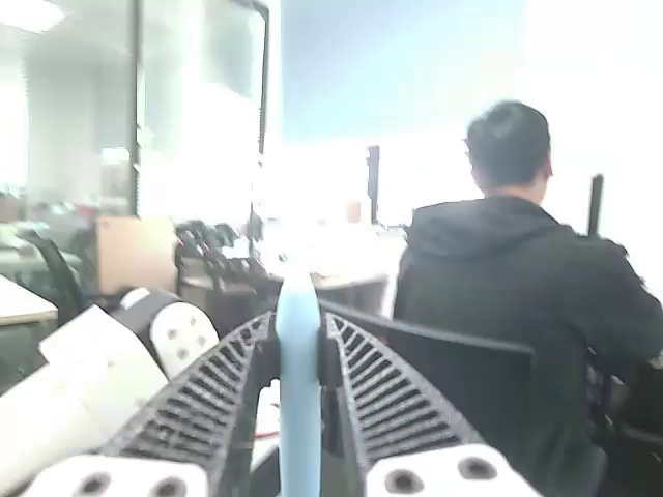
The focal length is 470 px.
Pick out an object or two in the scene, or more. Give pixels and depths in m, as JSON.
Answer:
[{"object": "pale blue pen", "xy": [298, 361], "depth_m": 0.129}]

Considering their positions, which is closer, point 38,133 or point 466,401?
point 466,401

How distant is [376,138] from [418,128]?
0.303 meters

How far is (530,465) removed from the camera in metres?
0.730

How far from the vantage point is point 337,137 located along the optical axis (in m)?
3.287

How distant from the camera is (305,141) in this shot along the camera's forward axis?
347.2 centimetres

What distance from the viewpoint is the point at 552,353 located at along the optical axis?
0.761 meters

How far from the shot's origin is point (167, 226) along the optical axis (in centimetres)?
254.1

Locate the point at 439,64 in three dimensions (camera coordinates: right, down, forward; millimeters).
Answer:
(669, -1057, 2772)

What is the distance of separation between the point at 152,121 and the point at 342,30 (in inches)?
56.12

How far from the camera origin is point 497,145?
922 millimetres

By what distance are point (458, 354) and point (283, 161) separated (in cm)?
306.4

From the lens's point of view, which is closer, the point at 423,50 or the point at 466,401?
the point at 466,401

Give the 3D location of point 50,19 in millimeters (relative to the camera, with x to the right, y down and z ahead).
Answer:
(-1616, -1320, 2751)

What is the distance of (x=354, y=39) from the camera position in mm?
3142

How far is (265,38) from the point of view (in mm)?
3587

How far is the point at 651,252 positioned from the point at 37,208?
3.204m
